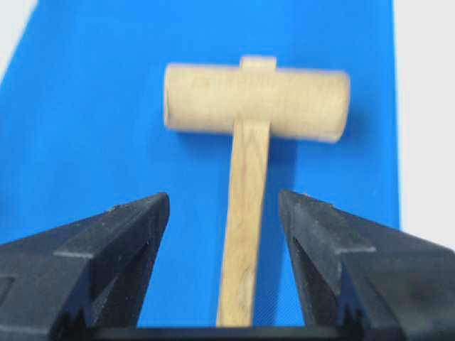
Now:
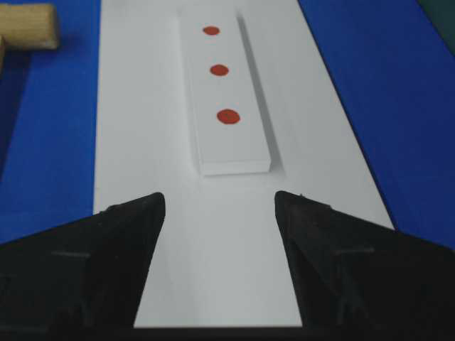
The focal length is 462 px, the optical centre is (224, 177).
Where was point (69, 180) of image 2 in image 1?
out of view
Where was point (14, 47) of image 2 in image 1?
[279, 135]
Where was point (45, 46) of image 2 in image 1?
[325, 138]
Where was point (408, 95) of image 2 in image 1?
out of view
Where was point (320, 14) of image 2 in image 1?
out of view
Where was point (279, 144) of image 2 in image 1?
out of view
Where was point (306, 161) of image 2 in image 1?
out of view
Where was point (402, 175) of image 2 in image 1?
out of view
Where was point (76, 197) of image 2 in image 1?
out of view
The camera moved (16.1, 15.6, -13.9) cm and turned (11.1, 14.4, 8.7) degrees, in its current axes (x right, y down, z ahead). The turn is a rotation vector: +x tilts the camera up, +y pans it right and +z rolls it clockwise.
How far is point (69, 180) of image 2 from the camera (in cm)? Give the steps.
Same point in image 1: out of view, so can't triangulate
Estimated depth ≈ 35.6 cm
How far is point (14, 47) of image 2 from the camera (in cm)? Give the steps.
Same point in image 1: (279, 135)
Lens distortion: small
Without the rotation = (279, 135) rotated by (-11.1, -14.4, -8.7) degrees = (162, 226)
Disparity in y = 226 - 47 = 179 px
Pixels from centre = 226 - 177 = 49 px
Depth = (focal length * move down - pixels from centre * move ahead) / disparity = (462 * 15.6 - 49 * (-13.9)) / 179 = (7207.2 - (-681.1)) / 179 = 7888.3 / 179 = 44.1 cm
